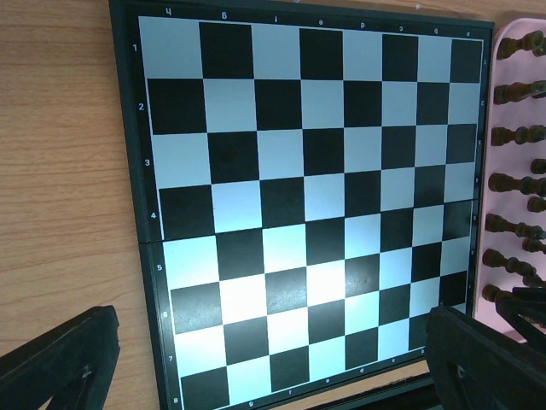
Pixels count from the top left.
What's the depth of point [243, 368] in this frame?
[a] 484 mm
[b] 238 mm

b

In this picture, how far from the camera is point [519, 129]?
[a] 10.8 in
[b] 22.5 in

a

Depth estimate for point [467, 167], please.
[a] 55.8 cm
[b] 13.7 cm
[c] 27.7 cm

c

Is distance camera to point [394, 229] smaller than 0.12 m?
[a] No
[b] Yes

a

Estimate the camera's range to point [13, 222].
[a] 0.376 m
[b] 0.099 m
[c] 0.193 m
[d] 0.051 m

c

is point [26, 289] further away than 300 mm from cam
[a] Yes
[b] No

b

